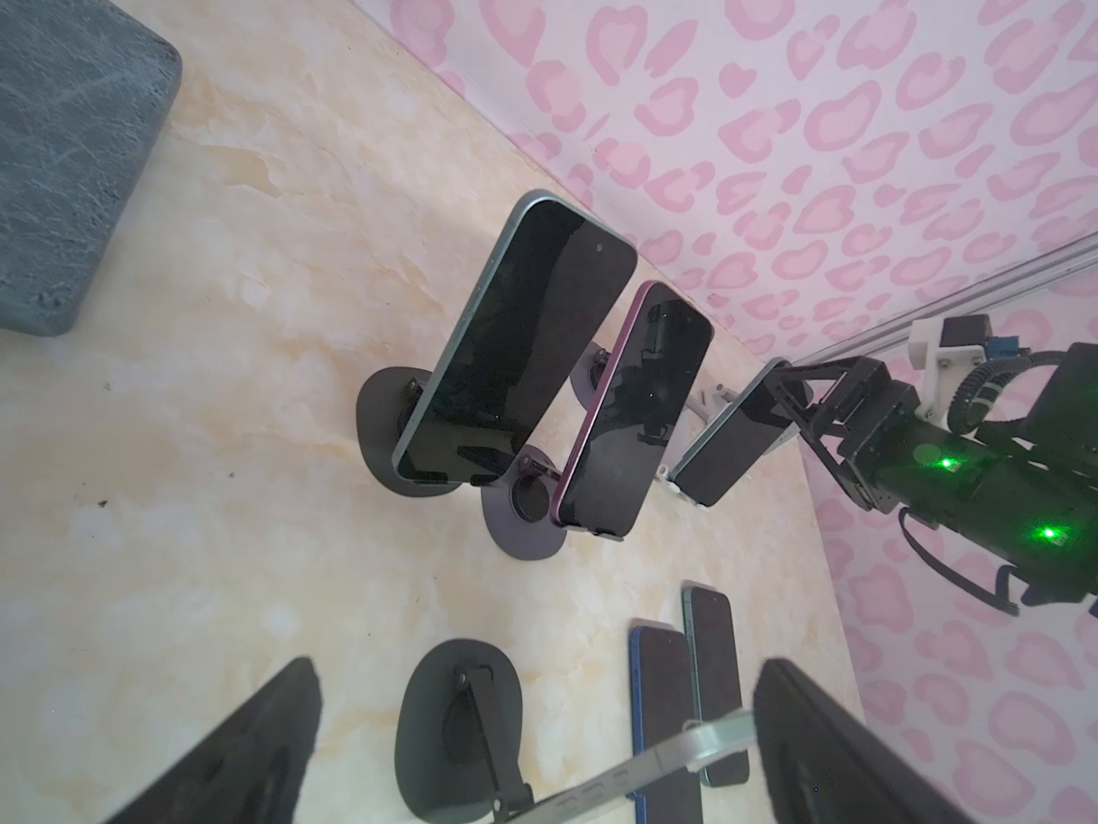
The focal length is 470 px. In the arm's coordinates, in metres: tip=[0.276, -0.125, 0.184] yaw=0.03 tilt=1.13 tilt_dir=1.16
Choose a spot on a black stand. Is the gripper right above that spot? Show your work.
Black stand: pixel (456, 730)
Where the gripper would land: (264, 691)
Gap right in the image ≈ 0.101 m
Gap up in the image ≈ -0.018 m
Image right, in the arm's axes = (cos(yaw), sin(yaw)) = (cos(0.03), sin(0.03)) = (1.000, 0.030)
Image up, in the arm's axes = (-sin(yaw), cos(yaw)) = (-0.030, 1.000)
Move = gap right · image right + gap up · image up = 0.101 · (1.000, 0.030) + (-0.018) · (-0.030, 1.000) = (0.102, -0.015) m
New position = tip + move = (0.276, -0.125) + (0.102, -0.015) = (0.378, -0.140) m
Length of the move = √(0.102² + (-0.015)²) = 0.103 m
Lined up (within 0.02 m)? 0.103 ≥ 0.02, so no
